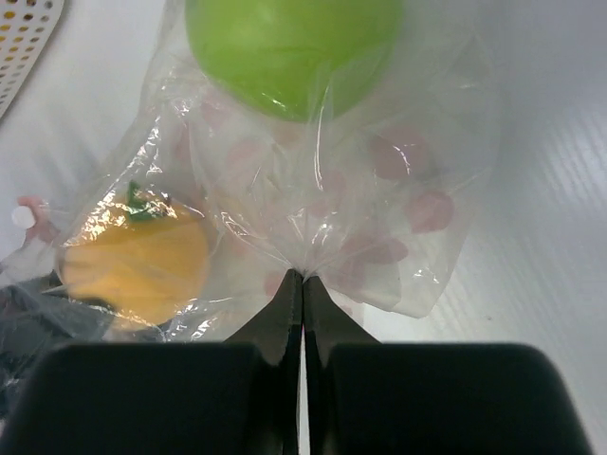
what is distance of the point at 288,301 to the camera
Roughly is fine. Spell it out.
one hundred seven millimetres
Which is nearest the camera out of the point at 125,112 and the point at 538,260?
the point at 538,260
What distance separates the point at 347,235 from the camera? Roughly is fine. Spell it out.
two hundred two millimetres
